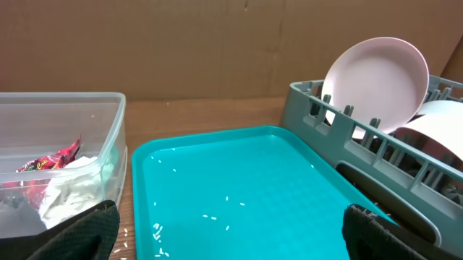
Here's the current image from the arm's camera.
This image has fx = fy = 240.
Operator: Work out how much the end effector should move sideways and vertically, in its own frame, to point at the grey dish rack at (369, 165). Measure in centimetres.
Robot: 20.0 cm to the right / 12.3 cm down
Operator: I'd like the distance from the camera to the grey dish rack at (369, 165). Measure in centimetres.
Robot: 34.1 cm
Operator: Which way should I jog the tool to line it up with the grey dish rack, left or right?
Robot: right
